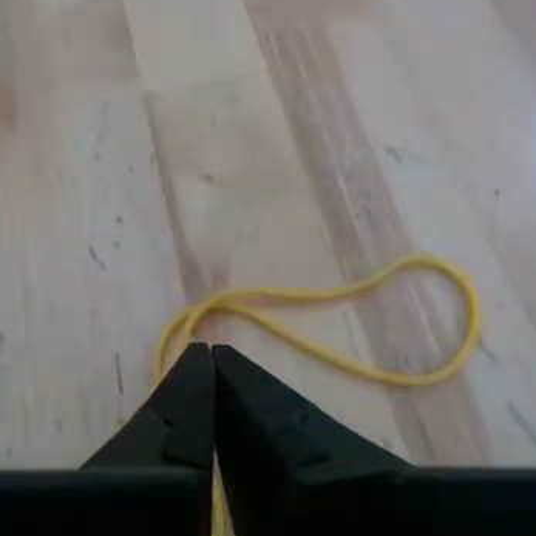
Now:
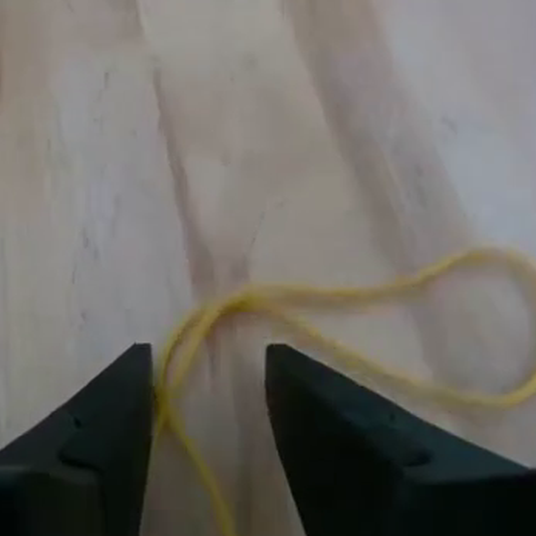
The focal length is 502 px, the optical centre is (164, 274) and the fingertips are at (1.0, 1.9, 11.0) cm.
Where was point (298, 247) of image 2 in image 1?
[270, 257]
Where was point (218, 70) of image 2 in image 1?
[204, 105]
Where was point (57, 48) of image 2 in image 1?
[63, 82]
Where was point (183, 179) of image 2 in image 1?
[173, 199]
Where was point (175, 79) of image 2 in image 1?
[167, 111]
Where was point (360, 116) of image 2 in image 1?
[323, 149]
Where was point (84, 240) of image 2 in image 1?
[91, 251]
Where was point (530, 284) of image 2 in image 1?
[453, 286]
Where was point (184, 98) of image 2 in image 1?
[175, 129]
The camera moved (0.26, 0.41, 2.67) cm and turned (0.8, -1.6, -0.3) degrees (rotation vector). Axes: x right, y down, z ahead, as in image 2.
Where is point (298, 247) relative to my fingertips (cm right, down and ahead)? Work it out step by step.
Match in image 1: (270, 257)
Lens distortion: small
Without the rotation = (270, 257) rotated by (-0.8, 1.6, 0.3) degrees = (285, 265)
Disparity in y = 265 - 247 = 18 px
Pixels from centre = 265 - 274 = -9 px
Depth = (focal length * move down - pixels from centre * move ahead) / disparity = (502 * 0.41 - (-9) * 2.67) / 18 = (205.82 - (-24.03)) / 18 = 229.85 / 18 = 12.8 cm
Right of the camera = (x - centre x) * depth / focal length = (298 - 164) * 12.8 / 502 = 3.4 cm
Down from the camera = (y - centre y) * depth / focal length = (247 - 274) * 12.8 / 502 = -0.7 cm
From the fingertips = (right, down, depth) - fingertips = (3.4, -0.7, 12.8) - (1.0, 1.9, 11.0) = (2.4, -2.6, 1.8) cm
Would closing now pinch that exact spot? no
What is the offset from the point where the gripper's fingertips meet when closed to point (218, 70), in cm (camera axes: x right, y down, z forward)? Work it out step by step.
Match in image 1: (204, 105)
Lens distortion: small
Without the rotation = (204, 105) rotated by (-0.8, 1.6, 0.3) degrees = (219, 113)
Disparity in y = 113 - 70 = 43 px
Pixels from centre = 113 - 274 = -161 px
Depth = (focal length * move down - pixels from centre * move ahead) / disparity = (502 * 0.41 - (-161) * 2.67) / 43 = (205.82 - (-429.87)) / 43 = 635.69 / 43 = 14.8 cm
Right of the camera = (x - centre x) * depth / focal length = (218 - 164) * 14.8 / 502 = 1.6 cm
Down from the camera = (y - centre y) * depth / focal length = (70 - 274) * 14.8 / 502 = -6.0 cm
From the fingertips = (right, down, depth) - fingertips = (1.6, -6.0, 14.8) - (1.0, 1.9, 11.0) = (0.6, -7.9, 3.8) cm
Would closing now pinch that exact spot? no
